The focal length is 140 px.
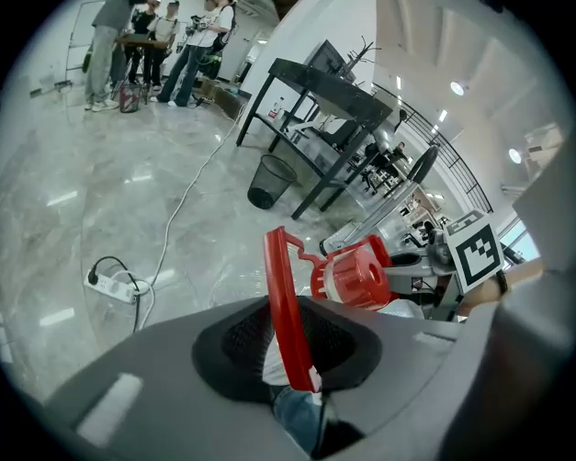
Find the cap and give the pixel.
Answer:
[359, 277]

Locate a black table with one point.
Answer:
(332, 84)

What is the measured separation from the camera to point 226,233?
0.617 metres

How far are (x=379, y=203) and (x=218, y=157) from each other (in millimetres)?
2288

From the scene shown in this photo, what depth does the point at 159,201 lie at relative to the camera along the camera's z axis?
0.489 metres

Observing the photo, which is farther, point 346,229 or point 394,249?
point 394,249

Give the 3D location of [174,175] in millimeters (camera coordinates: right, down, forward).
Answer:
(-630, -304, 603)

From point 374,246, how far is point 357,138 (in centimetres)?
64.6

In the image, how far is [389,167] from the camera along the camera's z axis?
1.603 metres

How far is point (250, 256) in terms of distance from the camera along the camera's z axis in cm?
62.3

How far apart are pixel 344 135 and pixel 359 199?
2.851 m

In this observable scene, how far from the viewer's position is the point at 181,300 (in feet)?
1.215

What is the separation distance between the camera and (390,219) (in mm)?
1893

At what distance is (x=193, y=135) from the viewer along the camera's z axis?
0.894m

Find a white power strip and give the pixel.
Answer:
(112, 286)

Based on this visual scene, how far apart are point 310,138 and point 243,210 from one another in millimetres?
2099

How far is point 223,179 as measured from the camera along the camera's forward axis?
2.645 feet

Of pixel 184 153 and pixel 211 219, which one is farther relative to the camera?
pixel 184 153

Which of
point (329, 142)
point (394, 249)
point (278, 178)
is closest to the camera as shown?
point (278, 178)

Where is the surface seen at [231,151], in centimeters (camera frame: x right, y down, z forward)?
(-48.2, -68.2, 104.9)
